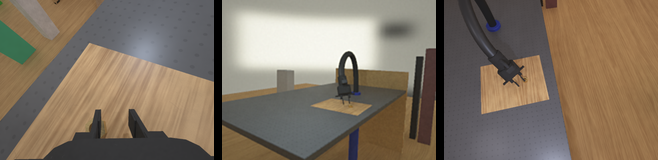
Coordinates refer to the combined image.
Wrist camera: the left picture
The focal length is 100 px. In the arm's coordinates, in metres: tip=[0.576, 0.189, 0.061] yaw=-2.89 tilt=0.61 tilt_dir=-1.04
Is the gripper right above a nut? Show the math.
Nut: pixel (103, 127)
Spot straight below the gripper: (116, 118)
Error right in the picture ≈ -0.016 m
Error up in the picture ≈ -0.011 m
Picture right, in the arm's axes = (cos(yaw), sin(yaw)) = (cos(-2.89), sin(-2.89)) = (-0.969, -0.249)
Picture up, in the arm's axes = (-sin(yaw), cos(yaw)) = (0.249, -0.969)
Move = error right × picture right + error up × picture up = -0.016 × (-0.969, -0.249) + (-0.011) × (0.249, -0.969) = (0.013, 0.015) m
Target = tip + move = (0.576, 0.189) + (0.013, 0.015) = (0.589, 0.204) m
Distance to move = √(0.013² + 0.015²) = 0.01985 m
Lined up (within 0.02 m)? 0.01985 < 0.02, so yes
